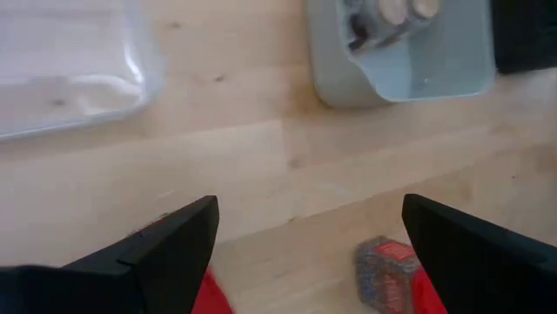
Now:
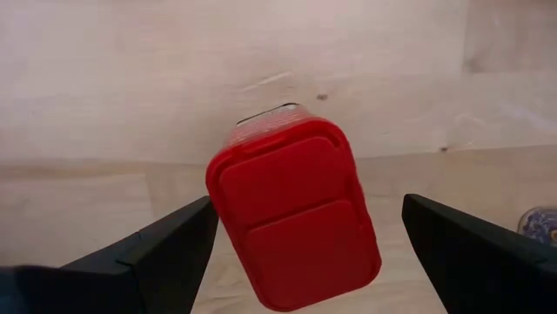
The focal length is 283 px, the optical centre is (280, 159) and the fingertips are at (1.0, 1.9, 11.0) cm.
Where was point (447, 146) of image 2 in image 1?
[293, 217]
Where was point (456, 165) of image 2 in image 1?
[304, 228]
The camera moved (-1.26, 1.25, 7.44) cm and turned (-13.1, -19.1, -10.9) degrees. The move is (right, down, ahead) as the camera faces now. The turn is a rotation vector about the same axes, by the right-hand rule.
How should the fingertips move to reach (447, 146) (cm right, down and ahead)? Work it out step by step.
Match in image 1: (293, 217)
Lens distortion: small
With the camera's turn undone = (293, 217) rotated by (13.1, 19.1, 10.9) degrees = (385, 164)
Disparity in x = 385 - 447 = -62 px
Pixels from centre = 385 - 280 = 105 px
Depth = (focal length * move right - pixels from centre * move ahead) / disparity = (283 * (-1.26) - 105 * 7.44) / (-62) = (-356.58 - 781.2) / (-62) = -1137.78 / (-62) = 18.4 cm
Right of the camera ~ 11.0 cm
Down from the camera ~ -0.9 cm
Offset = (right, down, depth) - fingertips = (11.0, -0.9, 18.4) - (1.0, 1.9, 11.0) = (10.0, -2.8, 7.4) cm
If I closed now, would that point be between the fingertips? no
